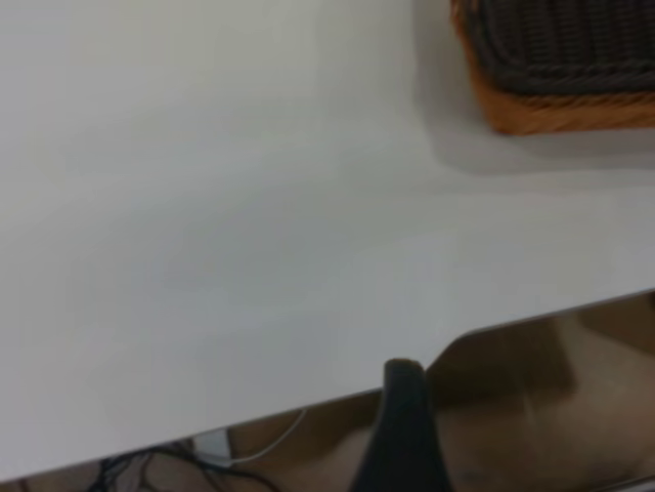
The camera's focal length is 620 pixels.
[request] What is the depth value of the surface at (x=77, y=157)? (in millimeters)
[reply] Somewhere near 512 mm.
[request] From the camera, how far is the surface at (x=208, y=476)? (in millimeters)
[reply] 1171 mm from the camera.
[request] Could you work out the distance between the surface at (x=208, y=476) and the surface at (x=1, y=45)? (in millimeters)
[reply] That's roughly 865 mm.
